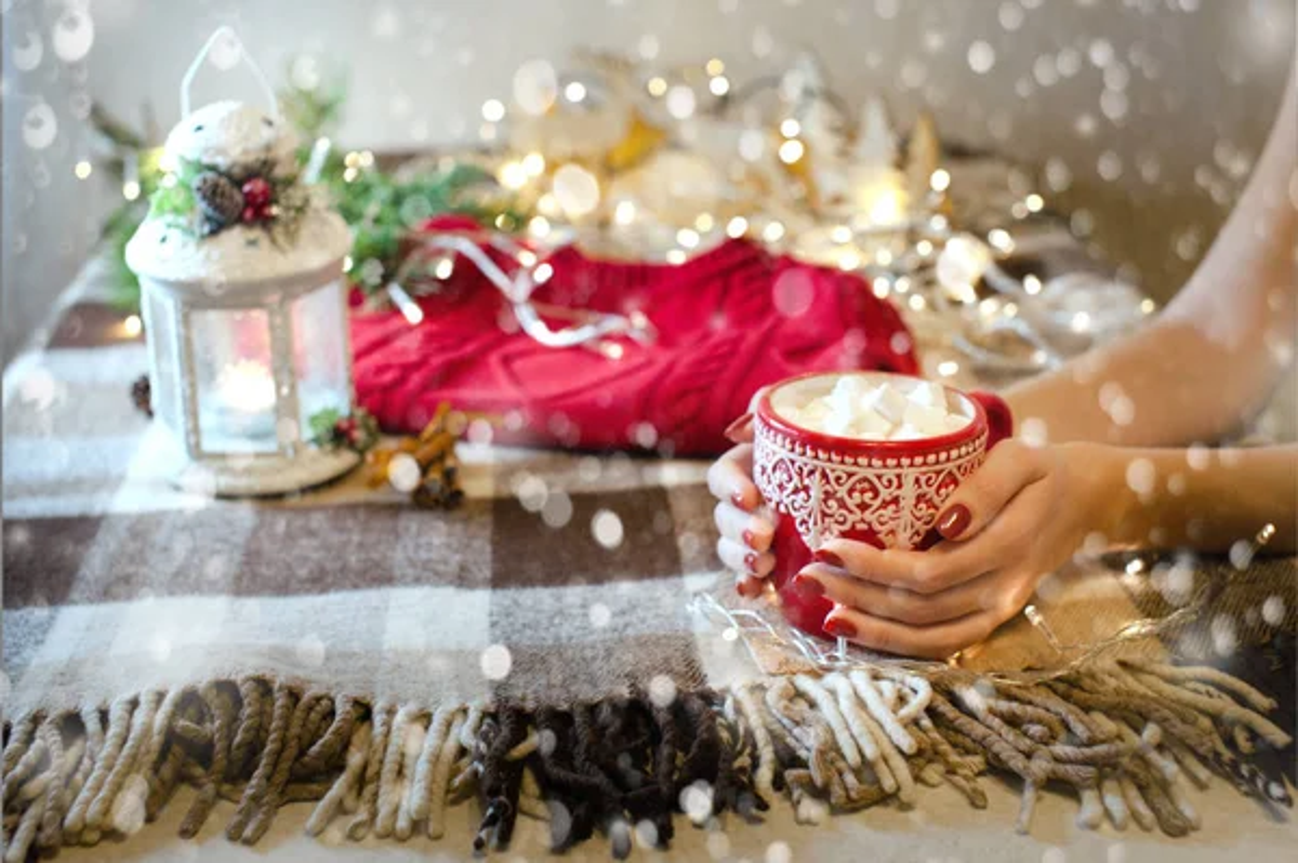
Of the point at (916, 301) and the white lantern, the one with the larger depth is the point at (916, 301).
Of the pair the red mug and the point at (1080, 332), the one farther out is the point at (1080, 332).
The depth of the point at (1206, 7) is 148cm.
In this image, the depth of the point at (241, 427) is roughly 107cm.
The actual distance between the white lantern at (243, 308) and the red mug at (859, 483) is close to 34cm.
